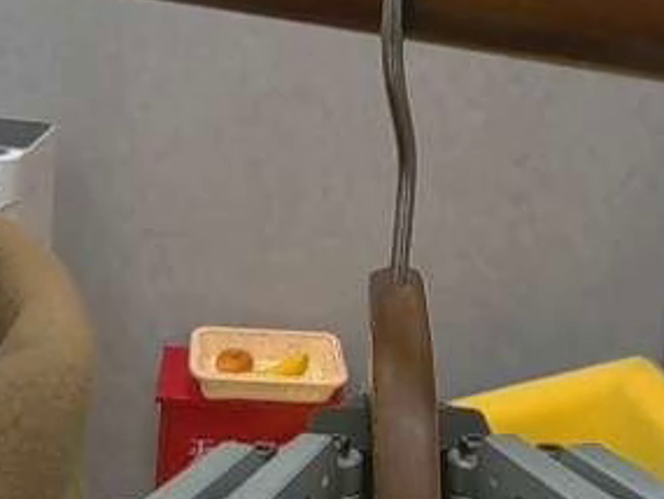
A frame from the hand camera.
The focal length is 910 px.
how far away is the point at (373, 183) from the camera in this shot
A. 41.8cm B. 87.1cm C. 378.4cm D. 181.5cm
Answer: D
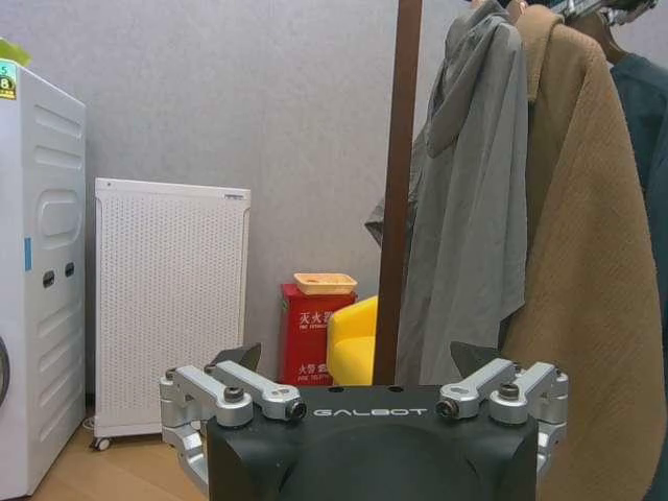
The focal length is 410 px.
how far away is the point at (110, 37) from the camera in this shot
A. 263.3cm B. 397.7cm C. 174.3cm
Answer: C
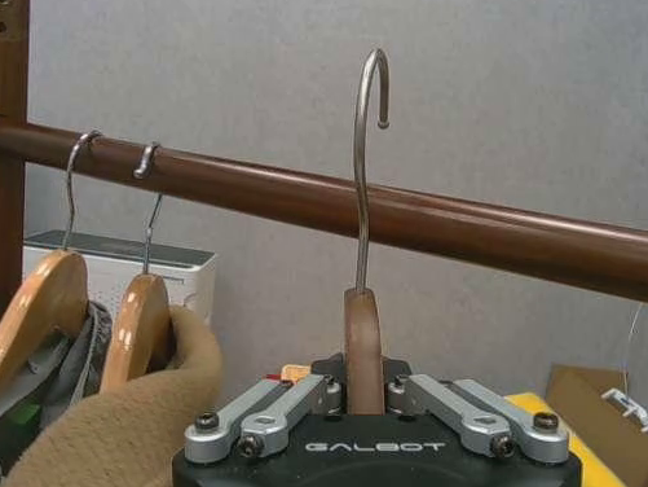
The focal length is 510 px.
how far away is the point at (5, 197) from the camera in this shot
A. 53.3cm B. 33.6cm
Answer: B
